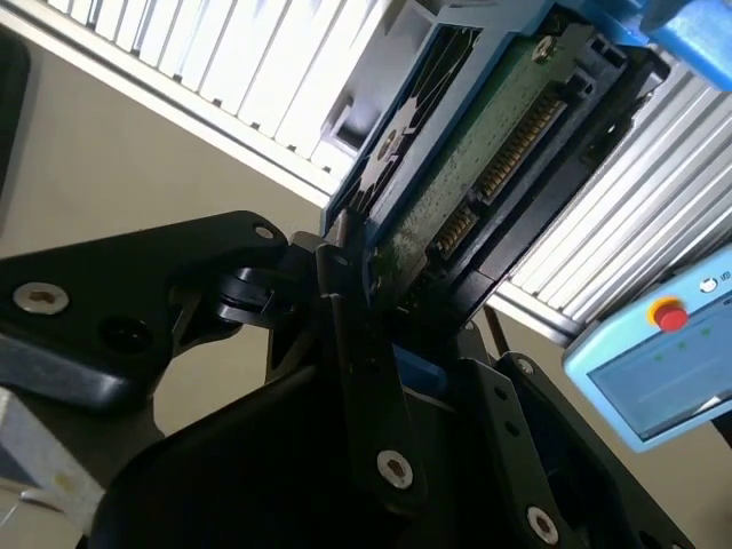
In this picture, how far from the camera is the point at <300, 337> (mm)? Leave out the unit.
106
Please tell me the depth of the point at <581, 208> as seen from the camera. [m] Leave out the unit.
0.468
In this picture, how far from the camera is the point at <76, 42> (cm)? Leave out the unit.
41.1
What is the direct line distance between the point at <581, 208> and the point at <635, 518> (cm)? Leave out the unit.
43.7
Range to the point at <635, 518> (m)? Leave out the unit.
0.084
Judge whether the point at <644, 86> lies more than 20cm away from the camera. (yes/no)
no
